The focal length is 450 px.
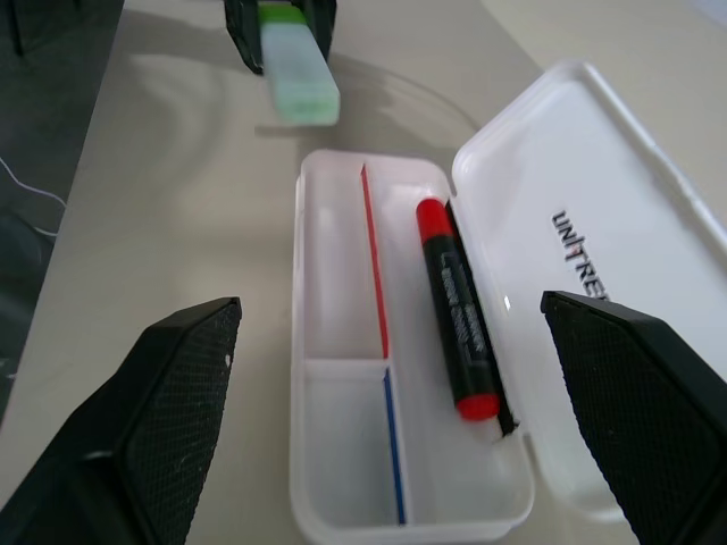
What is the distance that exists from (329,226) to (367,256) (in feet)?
0.09

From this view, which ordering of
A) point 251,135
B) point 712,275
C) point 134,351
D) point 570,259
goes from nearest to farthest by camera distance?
point 134,351 → point 712,275 → point 570,259 → point 251,135

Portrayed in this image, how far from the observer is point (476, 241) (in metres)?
0.24

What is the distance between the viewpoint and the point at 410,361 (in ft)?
0.70

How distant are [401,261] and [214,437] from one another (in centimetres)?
18.2

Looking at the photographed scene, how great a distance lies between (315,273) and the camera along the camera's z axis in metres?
0.24

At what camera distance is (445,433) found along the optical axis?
0.633ft

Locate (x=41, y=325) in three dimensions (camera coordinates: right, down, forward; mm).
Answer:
(-138, 24, 194)

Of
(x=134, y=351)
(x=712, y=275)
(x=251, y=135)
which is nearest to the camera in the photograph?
(x=134, y=351)

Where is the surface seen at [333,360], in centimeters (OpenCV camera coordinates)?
(-1.1, 4.1, 20.5)

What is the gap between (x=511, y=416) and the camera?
0.19 metres

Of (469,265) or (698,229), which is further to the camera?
(469,265)

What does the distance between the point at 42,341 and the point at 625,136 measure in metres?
0.27

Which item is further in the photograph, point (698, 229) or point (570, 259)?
point (570, 259)

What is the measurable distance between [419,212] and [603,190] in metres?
0.09

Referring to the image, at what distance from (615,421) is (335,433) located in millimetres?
127

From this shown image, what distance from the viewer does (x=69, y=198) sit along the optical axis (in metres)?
0.24

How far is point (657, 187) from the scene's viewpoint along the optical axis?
0.573ft

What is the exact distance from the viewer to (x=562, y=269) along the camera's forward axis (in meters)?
0.20

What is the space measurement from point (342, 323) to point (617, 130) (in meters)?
0.15

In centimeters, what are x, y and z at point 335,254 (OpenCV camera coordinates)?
(-1.1, -0.9, 24.6)

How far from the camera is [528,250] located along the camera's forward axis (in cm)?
21.7

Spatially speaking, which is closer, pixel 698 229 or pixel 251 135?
pixel 698 229
